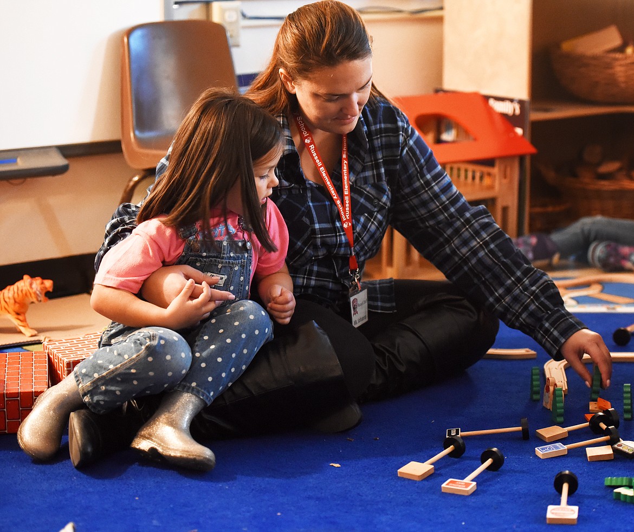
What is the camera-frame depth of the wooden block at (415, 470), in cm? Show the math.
Edge pixels: (401, 467), (432, 473)
Real size across the view ~ 5.7 cm
Size in the image = sqrt((432 - 401)**2 + (473 - 467)**2) = 32 px
Focal length ~ 1810 px
Distance from the camera = focal length * real size / size in the image = 1810 * 5.7 / 32 = 322.4 cm
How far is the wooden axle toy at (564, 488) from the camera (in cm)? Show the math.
Edge pixels: (564, 470), (562, 524)
Real size across the view ~ 9.3 cm
Size in the image = sqrt((564 - 562)**2 + (524 - 470)**2) = 54 px
Distance from the camera = focal length * real size / size in the image = 1810 * 9.3 / 54 = 311.7 cm
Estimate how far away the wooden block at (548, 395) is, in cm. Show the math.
Edge pixels: (552, 377), (545, 407)
Real size across the view ~ 6.1 cm
Size in the image = sqrt((552 - 545)**2 + (407 - 377)**2) = 31 px
Distance from the camera = focal length * real size / size in the image = 1810 * 6.1 / 31 = 356.2 cm
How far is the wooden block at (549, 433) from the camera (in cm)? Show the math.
Edge pixels: (538, 437), (566, 430)
Real size across the view ~ 5.5 cm
Size in the image = sqrt((566 - 538)**2 + (437 - 430)**2) = 29 px
Distance from the camera = focal length * real size / size in the image = 1810 * 5.5 / 29 = 343.3 cm
